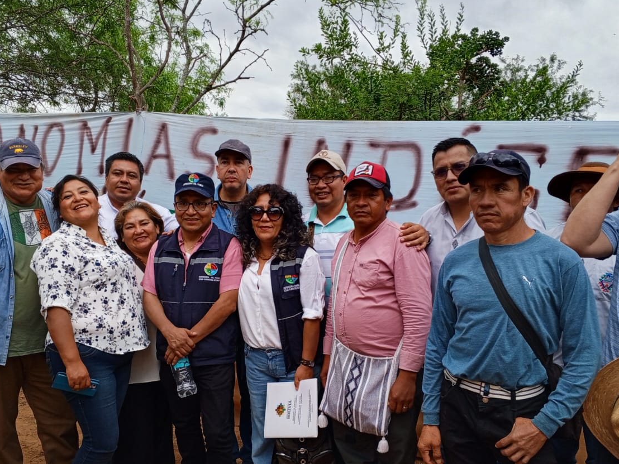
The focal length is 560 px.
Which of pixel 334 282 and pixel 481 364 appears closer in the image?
pixel 481 364

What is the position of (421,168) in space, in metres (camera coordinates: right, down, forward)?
(0.90, -0.51, 4.61)

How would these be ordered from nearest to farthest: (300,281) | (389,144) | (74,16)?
(300,281) → (389,144) → (74,16)

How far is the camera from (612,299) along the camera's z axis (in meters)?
2.54

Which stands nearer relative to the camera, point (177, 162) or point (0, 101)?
point (177, 162)

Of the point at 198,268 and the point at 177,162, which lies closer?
the point at 198,268

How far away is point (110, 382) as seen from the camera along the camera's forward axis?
2.98m

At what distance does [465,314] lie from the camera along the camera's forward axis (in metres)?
2.26

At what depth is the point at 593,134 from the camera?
425 centimetres

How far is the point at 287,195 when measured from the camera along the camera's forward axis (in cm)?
313

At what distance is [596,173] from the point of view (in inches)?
118

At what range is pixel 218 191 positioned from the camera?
3.99 m

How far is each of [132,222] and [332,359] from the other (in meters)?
1.51

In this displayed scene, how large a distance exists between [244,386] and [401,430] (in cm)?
121

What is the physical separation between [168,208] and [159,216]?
5.30 ft

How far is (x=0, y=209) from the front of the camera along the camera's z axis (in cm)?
315

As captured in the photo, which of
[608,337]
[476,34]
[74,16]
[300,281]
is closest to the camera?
[608,337]

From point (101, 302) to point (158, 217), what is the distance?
77 cm

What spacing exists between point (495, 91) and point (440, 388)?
579cm

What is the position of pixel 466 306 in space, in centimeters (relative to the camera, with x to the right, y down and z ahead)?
(62, 30, 224)

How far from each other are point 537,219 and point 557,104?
4.30 meters

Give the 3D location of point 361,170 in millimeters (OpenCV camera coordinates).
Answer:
(254, -300, 2793)

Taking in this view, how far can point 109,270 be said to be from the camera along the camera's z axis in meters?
2.98
